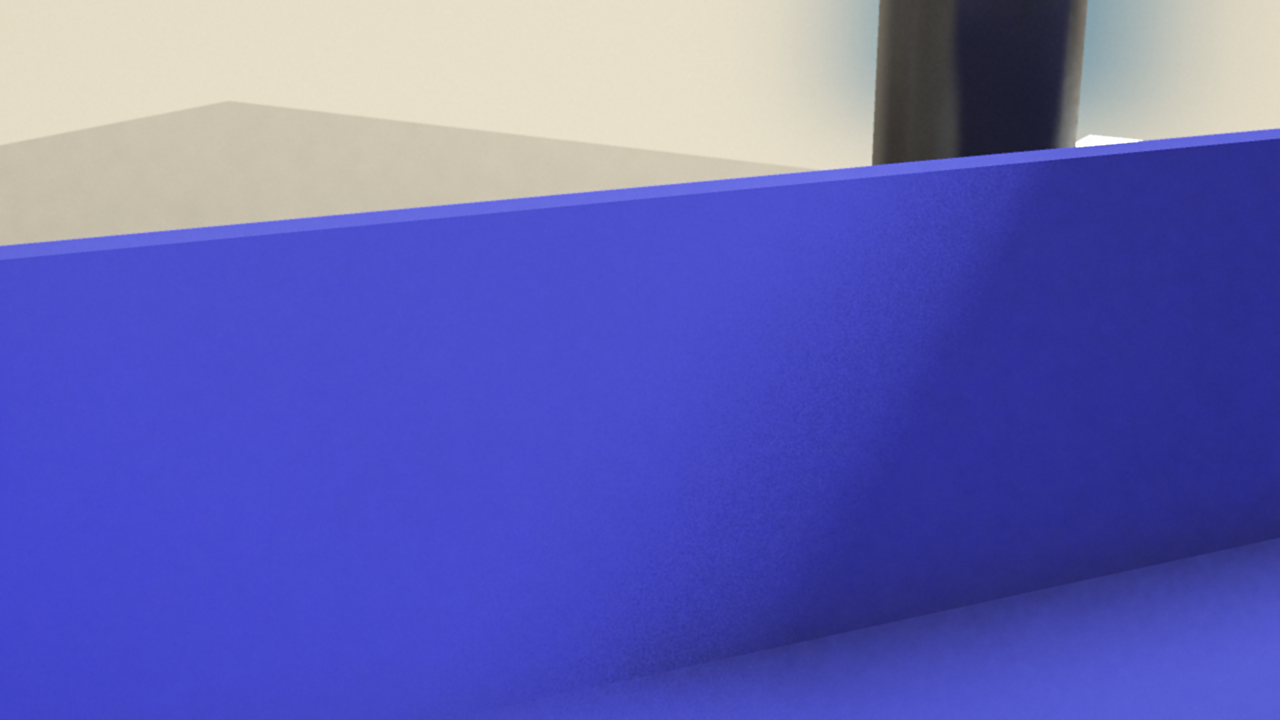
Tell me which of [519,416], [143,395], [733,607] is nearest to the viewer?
[143,395]

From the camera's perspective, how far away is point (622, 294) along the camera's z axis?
243mm

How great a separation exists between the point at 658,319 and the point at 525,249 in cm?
2.3

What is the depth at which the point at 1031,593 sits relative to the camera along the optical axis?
11.46 inches

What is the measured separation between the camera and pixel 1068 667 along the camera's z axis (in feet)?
0.87

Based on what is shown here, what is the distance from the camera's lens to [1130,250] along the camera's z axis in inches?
11.05

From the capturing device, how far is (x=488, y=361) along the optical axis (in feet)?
0.78

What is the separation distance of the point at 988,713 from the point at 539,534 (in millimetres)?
69

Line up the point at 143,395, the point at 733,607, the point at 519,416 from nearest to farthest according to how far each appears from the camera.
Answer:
the point at 143,395, the point at 519,416, the point at 733,607

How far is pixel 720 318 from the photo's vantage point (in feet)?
0.82

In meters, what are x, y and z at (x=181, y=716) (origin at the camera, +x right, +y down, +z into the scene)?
(-0.060, 0.047, 0.232)

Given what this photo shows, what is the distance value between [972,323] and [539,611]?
0.260ft

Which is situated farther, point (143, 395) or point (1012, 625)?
point (1012, 625)

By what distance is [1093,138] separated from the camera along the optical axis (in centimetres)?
70.4

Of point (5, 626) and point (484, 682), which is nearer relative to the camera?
point (5, 626)

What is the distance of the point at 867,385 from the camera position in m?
0.27

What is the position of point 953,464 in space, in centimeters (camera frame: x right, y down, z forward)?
(4.9, 1.6, 27.7)

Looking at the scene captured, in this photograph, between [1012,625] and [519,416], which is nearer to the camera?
[519,416]

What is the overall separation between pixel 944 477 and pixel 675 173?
4905 millimetres

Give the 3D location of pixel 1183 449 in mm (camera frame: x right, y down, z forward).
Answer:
(91, 15, 298)

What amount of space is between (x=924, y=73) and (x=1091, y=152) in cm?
12.6

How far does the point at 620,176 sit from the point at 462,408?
16.059ft

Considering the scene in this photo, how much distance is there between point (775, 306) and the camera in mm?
255
